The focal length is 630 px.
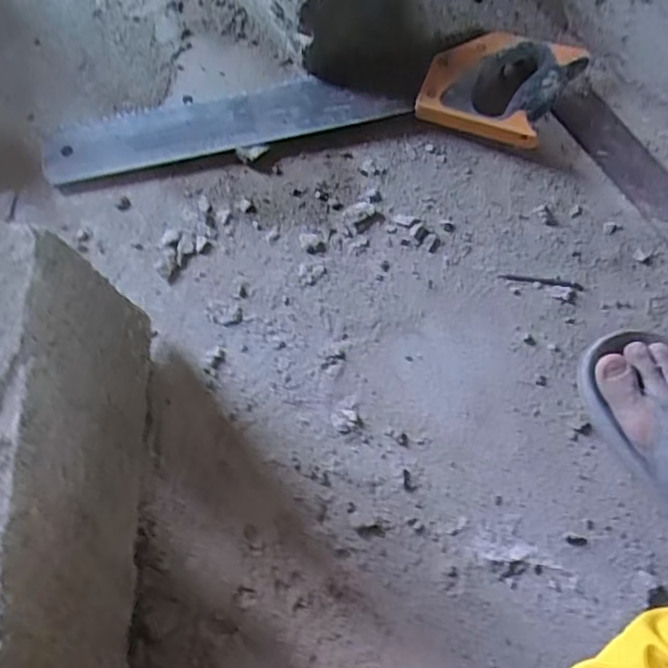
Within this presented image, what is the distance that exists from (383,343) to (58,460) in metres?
0.29

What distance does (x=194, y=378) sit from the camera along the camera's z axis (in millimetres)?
558

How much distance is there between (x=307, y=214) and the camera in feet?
1.96

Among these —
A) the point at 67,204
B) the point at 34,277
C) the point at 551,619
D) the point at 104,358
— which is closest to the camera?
the point at 34,277

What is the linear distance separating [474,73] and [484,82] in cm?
1.5

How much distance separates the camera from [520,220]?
0.59m

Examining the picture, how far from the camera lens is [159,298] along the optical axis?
0.58 metres

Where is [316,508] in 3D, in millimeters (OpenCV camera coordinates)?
(-15, 147, 530)

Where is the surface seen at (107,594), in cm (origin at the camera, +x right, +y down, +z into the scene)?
(-15.7, 18.1, 43.8)

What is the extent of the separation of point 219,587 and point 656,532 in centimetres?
36.5

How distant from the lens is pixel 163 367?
0.56m

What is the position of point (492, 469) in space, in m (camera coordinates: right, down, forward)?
(0.136, 0.116, 0.542)

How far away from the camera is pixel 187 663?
0.49m

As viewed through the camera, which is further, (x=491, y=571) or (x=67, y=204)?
(x=67, y=204)

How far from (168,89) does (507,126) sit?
337 mm

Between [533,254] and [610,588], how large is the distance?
0.962 feet

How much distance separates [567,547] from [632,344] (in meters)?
0.18

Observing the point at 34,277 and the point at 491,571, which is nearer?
the point at 34,277

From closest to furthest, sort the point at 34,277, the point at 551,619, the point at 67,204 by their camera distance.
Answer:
1. the point at 34,277
2. the point at 551,619
3. the point at 67,204

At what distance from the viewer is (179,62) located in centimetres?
64.6

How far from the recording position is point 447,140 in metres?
0.60

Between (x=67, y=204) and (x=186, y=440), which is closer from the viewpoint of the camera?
(x=186, y=440)

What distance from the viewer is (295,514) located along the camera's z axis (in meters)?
0.53
